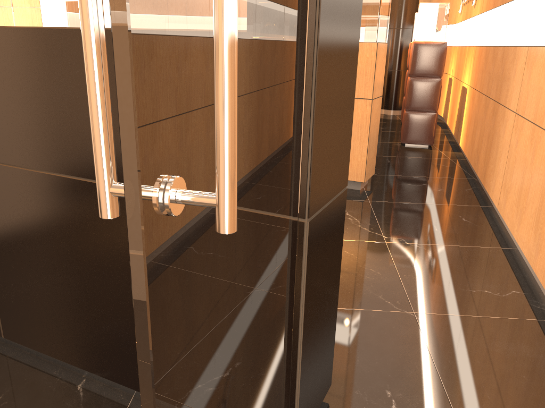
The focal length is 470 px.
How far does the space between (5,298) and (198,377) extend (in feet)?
6.02

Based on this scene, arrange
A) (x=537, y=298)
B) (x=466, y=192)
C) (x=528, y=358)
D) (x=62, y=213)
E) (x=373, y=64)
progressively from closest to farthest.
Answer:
(x=62, y=213) → (x=528, y=358) → (x=537, y=298) → (x=373, y=64) → (x=466, y=192)

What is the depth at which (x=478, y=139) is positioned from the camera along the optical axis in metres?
5.36

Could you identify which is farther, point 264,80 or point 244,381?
point 244,381

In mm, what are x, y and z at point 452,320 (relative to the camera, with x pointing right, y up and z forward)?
(991, -643, 2596)

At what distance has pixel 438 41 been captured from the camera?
6.57m

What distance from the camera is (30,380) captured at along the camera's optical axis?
6.74 ft

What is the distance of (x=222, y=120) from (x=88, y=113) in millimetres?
1287

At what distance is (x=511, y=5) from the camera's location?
4.45 m

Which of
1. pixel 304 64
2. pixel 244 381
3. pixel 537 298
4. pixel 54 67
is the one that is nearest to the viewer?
pixel 244 381

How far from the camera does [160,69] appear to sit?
0.49m

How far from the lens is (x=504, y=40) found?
4.59 meters

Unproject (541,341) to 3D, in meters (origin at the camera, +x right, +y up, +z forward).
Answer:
(1.38, -0.71, 2.43)

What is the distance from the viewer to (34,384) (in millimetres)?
2033

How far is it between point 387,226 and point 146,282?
358 centimetres

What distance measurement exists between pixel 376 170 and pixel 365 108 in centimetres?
126

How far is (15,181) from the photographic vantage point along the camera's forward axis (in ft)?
6.18

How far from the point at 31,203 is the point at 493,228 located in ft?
11.4

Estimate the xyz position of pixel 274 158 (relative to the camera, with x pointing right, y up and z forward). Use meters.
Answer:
(0.00, 0.10, 1.01)

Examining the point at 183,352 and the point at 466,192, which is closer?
the point at 183,352

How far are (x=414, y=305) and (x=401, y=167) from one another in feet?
11.0

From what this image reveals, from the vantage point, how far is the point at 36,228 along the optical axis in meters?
1.91

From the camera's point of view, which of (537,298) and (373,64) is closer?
(537,298)
